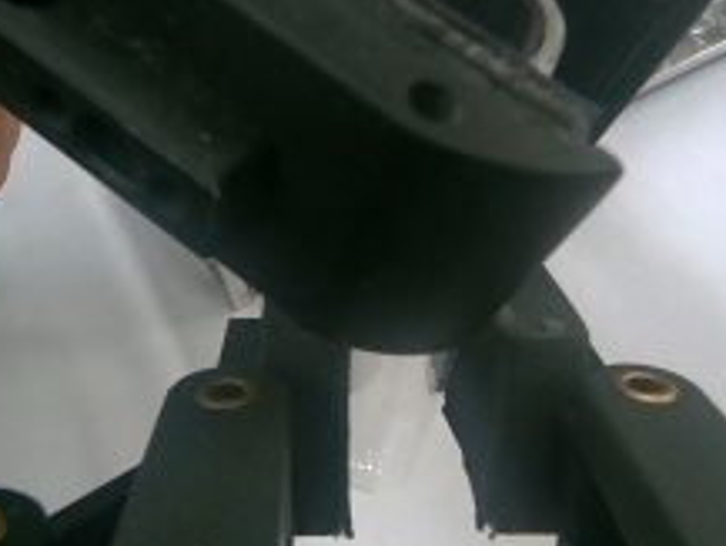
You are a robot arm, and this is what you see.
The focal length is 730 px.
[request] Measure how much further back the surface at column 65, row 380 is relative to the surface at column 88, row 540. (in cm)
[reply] Roughly 16.3 cm farther from the camera.
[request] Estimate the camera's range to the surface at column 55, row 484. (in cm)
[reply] Approximately 21.7 cm.
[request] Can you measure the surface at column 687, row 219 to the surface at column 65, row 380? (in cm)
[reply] I get 22.4 cm.
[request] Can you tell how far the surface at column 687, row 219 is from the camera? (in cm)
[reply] I'd estimate 26.5 cm.
